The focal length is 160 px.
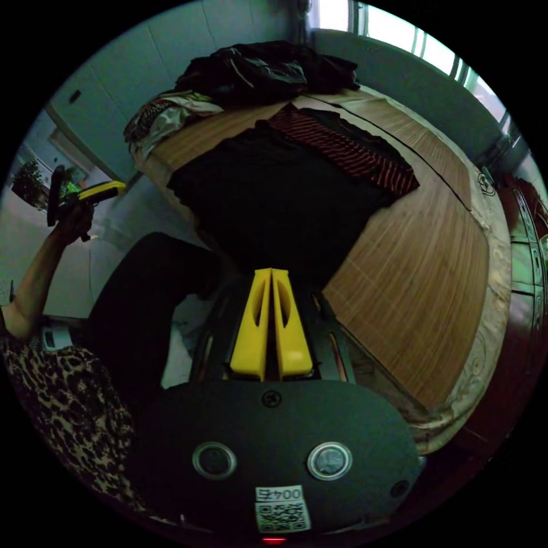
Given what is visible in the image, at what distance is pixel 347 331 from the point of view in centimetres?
25.5

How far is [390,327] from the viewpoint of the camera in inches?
9.87

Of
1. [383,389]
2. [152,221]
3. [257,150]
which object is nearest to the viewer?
[383,389]

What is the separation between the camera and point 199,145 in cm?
38.8

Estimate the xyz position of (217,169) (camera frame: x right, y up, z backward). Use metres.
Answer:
(-0.154, 0.283, -0.347)

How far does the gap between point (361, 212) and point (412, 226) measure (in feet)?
0.513

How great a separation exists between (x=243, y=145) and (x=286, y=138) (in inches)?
5.02

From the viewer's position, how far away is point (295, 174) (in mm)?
330

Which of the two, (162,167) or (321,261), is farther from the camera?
(162,167)

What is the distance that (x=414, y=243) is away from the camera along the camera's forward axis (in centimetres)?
28.6

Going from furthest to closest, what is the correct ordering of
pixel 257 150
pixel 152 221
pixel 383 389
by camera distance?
pixel 152 221 > pixel 257 150 > pixel 383 389

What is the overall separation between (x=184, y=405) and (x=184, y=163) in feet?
1.890

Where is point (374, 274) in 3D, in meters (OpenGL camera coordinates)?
(0.193, 0.006, -0.275)

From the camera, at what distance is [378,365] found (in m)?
0.237

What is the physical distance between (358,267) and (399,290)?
0.106 metres

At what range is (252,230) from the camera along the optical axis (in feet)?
0.989

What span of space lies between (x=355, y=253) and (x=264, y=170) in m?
0.285

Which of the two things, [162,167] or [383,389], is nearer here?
[383,389]

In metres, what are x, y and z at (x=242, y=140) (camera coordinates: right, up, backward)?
(-0.101, 0.416, -0.370)

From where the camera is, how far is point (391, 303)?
0.261 m

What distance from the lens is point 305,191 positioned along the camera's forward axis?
317 mm

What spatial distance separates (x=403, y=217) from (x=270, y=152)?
0.385m

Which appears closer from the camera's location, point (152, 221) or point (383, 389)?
point (383, 389)
